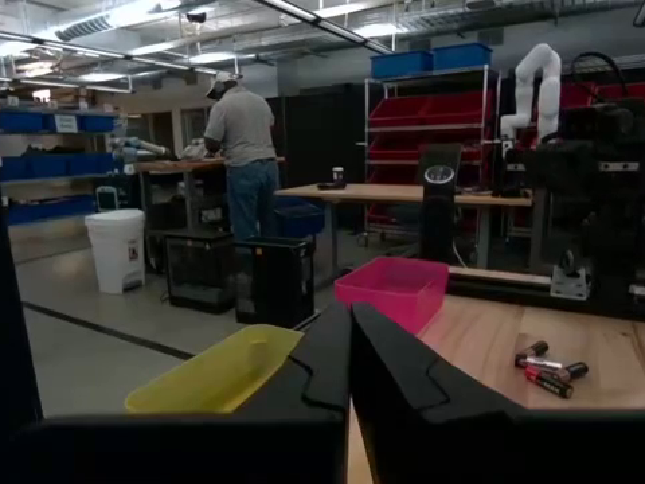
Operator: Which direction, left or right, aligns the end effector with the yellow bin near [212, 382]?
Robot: Left.
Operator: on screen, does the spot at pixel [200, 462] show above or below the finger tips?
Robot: Below.
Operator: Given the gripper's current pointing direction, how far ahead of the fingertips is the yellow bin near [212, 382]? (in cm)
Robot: Approx. 25.8 cm.
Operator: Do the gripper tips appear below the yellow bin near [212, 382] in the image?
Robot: No.
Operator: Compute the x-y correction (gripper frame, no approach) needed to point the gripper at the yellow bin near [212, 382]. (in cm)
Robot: Left by 10.9 cm and down by 21.6 cm.
